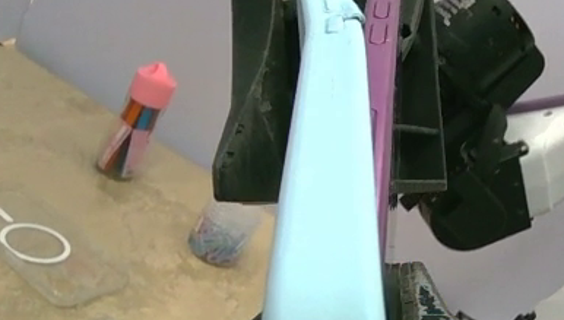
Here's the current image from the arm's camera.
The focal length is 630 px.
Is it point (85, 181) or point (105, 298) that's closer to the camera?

That would be point (105, 298).

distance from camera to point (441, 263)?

It's about 80.2 cm away.

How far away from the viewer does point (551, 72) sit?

The camera is 70.0 cm from point (551, 72).

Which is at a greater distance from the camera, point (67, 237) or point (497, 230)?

It would be point (67, 237).

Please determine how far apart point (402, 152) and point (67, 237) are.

Roughly 42.4 cm in a straight line.

